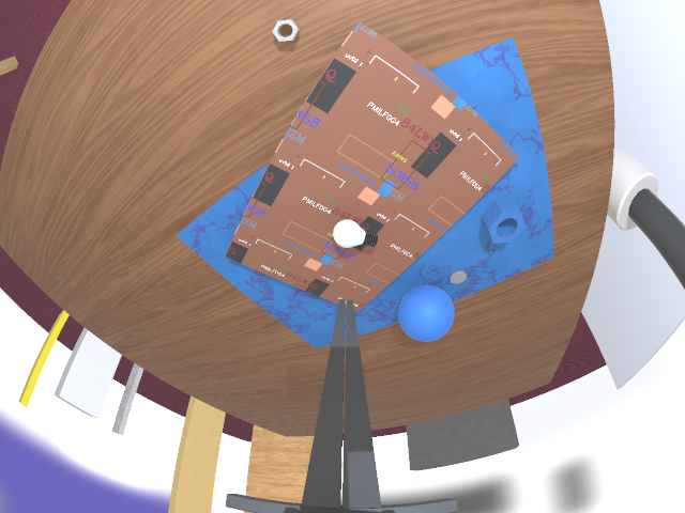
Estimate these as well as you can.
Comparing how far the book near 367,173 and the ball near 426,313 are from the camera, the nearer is the book.
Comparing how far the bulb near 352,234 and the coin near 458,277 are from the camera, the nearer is the bulb.
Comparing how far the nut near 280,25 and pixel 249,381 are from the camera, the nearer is the nut near 280,25.
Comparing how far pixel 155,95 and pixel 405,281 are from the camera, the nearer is pixel 155,95.
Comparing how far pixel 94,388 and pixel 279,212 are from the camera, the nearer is pixel 279,212.
